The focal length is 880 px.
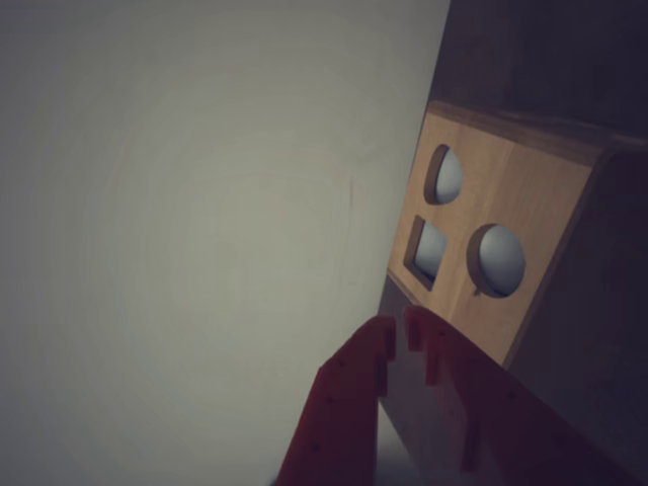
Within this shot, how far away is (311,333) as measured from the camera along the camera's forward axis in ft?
1.121

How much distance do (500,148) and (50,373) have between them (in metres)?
0.217

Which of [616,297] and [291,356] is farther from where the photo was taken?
[291,356]

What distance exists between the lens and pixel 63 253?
0.367 metres

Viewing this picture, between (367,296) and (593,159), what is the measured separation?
0.100 m

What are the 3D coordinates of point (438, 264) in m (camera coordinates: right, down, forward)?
(0.042, 0.011, 0.299)

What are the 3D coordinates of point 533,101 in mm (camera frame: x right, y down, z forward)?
(73, -44, 294)

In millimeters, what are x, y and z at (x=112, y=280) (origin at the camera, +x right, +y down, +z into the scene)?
(-85, 20, 362)

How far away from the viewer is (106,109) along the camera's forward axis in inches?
13.78

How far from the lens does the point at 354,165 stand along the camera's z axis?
1.063ft

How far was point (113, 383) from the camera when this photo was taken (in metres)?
0.370

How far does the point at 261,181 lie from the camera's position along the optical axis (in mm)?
337

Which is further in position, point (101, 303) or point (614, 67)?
point (101, 303)

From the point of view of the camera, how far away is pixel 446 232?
0.295 meters

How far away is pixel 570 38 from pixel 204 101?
0.138 m

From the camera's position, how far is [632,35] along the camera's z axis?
10.70 inches

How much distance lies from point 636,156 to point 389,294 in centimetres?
9.8

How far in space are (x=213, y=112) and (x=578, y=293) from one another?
155mm

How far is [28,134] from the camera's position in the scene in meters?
0.362

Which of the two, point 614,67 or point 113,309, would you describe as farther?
point 113,309

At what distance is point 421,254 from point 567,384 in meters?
0.067
